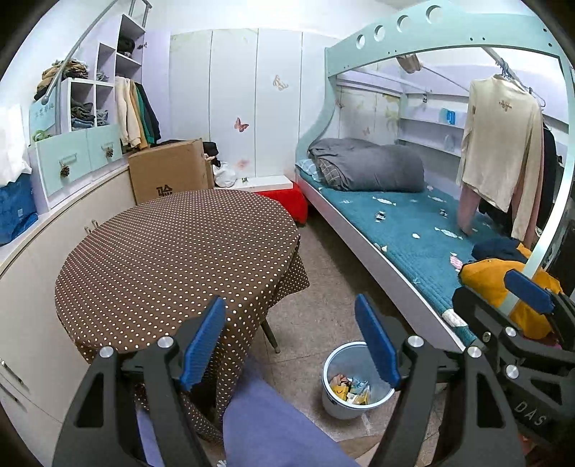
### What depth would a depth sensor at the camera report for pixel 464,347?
Around 0.437m.

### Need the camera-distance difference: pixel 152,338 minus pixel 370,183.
Around -1.268m.

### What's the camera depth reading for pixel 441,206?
Around 1.327m.

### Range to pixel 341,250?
Around 1.625m.

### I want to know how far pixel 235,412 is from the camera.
Around 0.291m.

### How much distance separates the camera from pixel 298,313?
Around 1.120m.

